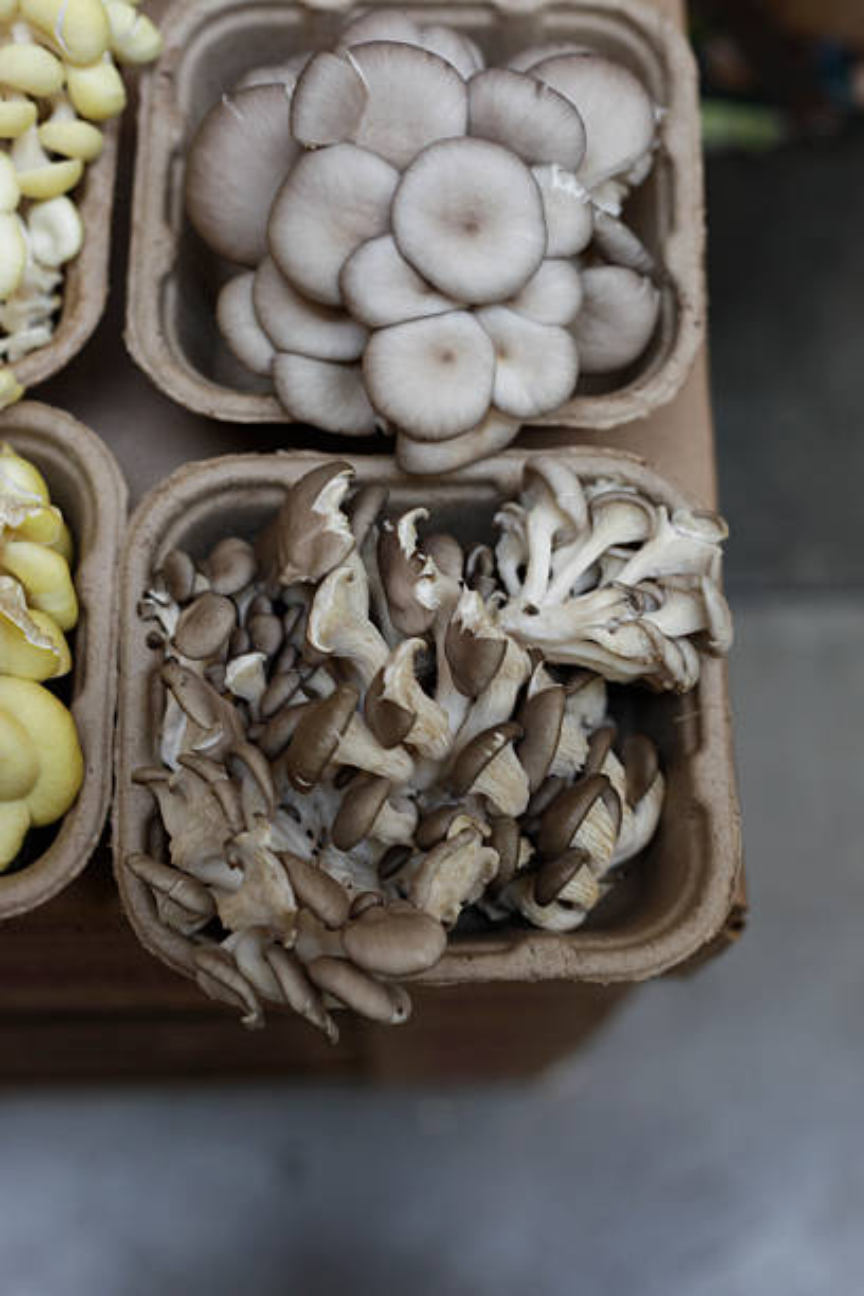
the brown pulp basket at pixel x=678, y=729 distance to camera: 57 cm
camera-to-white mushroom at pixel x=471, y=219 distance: 55 cm
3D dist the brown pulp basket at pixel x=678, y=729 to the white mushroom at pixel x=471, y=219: 16 cm
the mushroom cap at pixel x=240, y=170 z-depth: 58 cm
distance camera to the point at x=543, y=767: 52 cm
